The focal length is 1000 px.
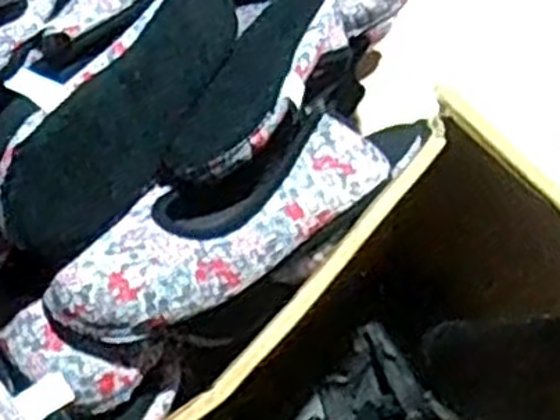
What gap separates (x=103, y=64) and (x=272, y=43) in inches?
6.11

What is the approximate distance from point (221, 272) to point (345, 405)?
21.7 centimetres

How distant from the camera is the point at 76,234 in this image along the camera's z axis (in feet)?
2.173

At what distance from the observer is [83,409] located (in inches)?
26.22

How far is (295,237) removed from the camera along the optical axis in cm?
69.3

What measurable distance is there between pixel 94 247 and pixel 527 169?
0.958 ft

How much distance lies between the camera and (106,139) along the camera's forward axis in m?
0.669

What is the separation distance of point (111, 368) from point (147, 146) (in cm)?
15.4

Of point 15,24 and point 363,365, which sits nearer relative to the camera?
point 15,24

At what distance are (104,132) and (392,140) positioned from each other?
1.169ft

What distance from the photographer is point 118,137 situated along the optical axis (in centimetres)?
67.8

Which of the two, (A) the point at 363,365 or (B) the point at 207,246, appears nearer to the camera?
(B) the point at 207,246

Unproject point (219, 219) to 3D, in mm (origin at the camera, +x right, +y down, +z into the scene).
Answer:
(-43, 7, 706)

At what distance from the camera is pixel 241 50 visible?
30.49 inches

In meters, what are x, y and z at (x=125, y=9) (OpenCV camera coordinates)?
(-0.120, -0.156, 0.768)

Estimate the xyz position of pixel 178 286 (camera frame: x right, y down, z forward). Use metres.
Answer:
(-0.067, 0.050, 0.656)

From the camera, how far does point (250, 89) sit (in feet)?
2.409

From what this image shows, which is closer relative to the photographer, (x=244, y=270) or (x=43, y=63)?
(x=244, y=270)

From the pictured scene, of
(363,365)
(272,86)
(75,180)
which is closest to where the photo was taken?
(75,180)

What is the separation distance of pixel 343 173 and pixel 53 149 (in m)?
0.207

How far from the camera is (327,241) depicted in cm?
73.2

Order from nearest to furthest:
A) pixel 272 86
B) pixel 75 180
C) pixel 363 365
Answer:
pixel 75 180 → pixel 272 86 → pixel 363 365

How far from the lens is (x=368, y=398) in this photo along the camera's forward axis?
83.2 cm
